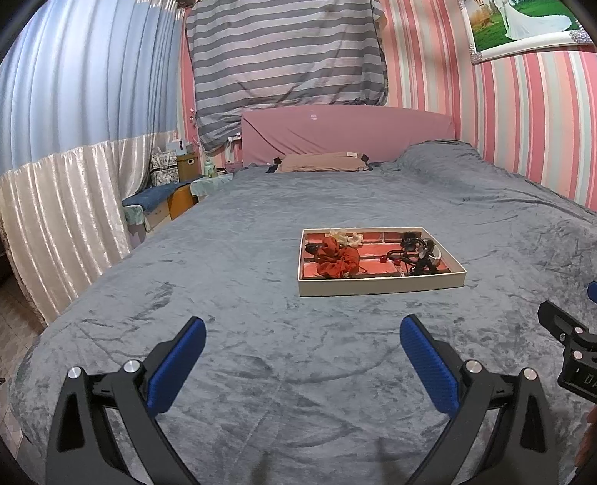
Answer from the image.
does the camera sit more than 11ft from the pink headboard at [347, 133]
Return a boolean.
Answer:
false
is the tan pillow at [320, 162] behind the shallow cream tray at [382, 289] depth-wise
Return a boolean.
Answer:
true
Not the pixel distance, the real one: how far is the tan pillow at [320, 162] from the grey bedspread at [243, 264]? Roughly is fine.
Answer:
5ft
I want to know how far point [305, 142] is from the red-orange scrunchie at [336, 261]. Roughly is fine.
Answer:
6ft
